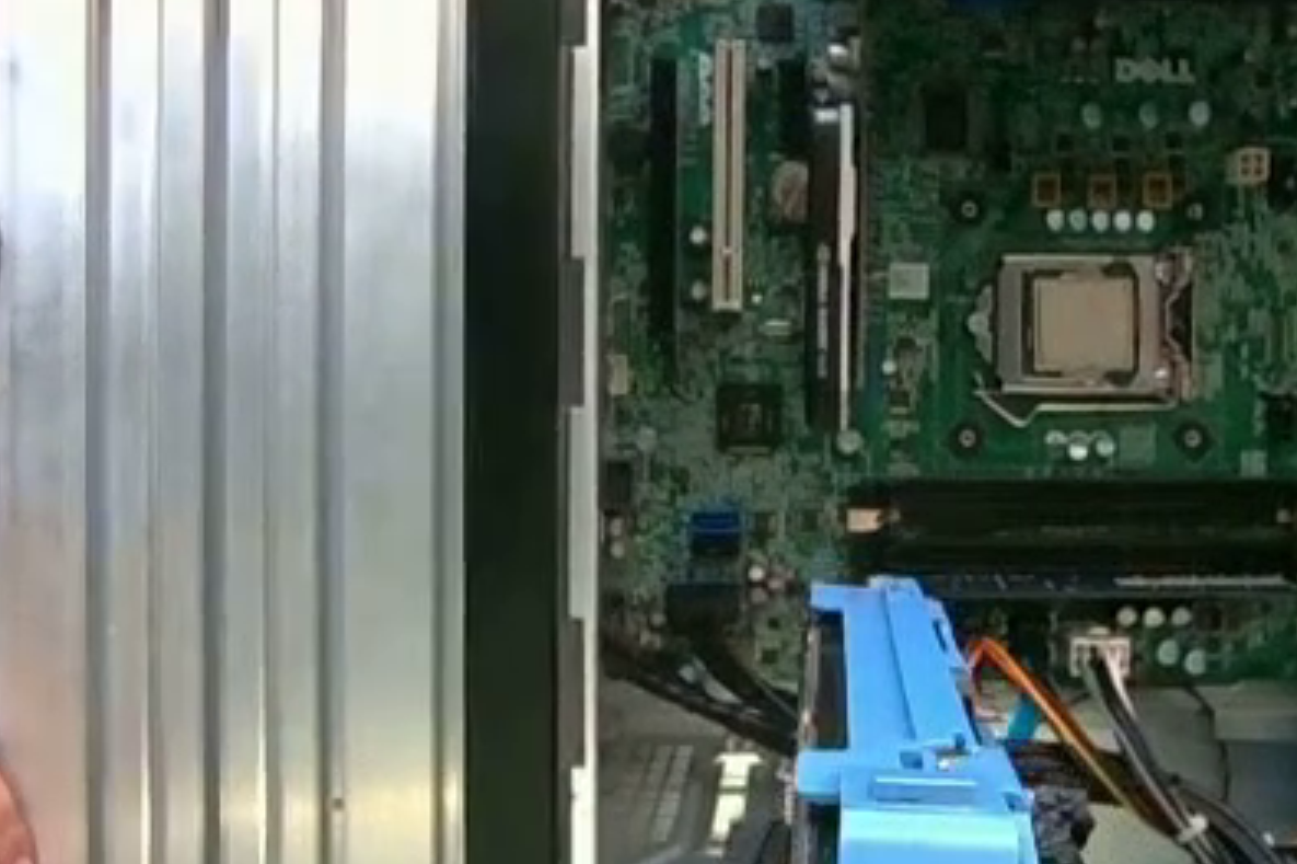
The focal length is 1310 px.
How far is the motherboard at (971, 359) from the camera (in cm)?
42.4
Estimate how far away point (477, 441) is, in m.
0.268
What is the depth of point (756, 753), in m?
0.415
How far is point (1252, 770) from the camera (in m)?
0.438
